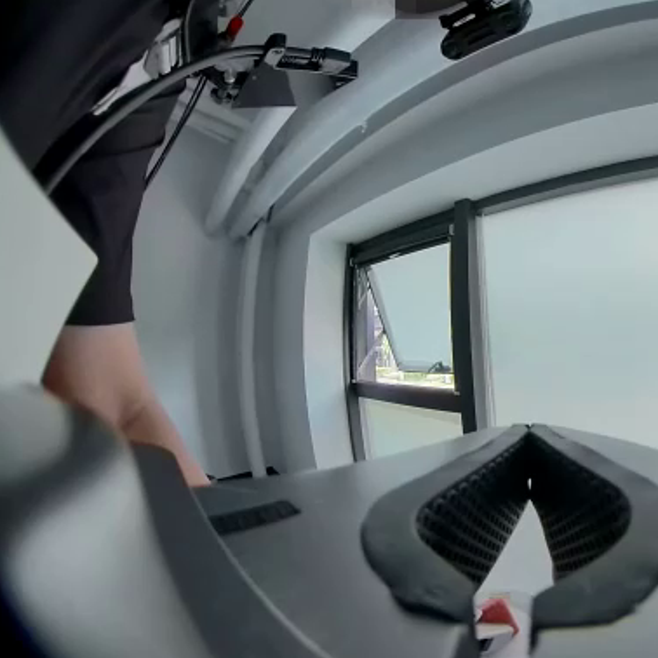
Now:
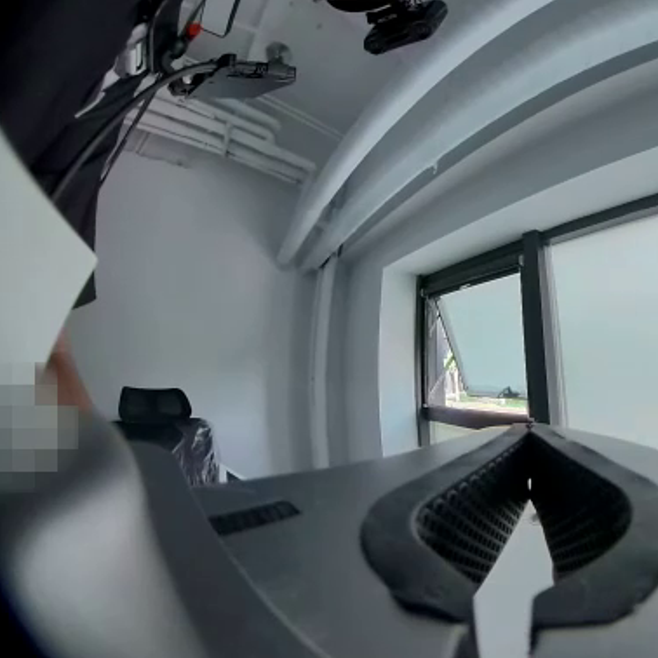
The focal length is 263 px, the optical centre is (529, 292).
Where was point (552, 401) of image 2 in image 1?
[478, 377]
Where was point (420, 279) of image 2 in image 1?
[350, 248]
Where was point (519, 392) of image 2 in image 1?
[449, 367]
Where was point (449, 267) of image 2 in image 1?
[379, 235]
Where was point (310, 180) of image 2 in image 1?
[242, 138]
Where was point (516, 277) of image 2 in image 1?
[445, 247]
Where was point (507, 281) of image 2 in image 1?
[436, 251]
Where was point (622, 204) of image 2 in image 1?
[558, 177]
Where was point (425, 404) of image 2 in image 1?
[354, 380]
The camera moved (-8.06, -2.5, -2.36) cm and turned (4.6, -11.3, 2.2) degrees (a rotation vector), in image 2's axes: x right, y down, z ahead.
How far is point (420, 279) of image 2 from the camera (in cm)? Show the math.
Match in image 1: (350, 248)
Lens distortion: too large to triangulate
Estimated depth ≈ 167.7 cm
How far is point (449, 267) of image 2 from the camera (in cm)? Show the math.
Match in image 1: (379, 235)
Lens distortion: too large to triangulate
Estimated depth ≈ 153.8 cm
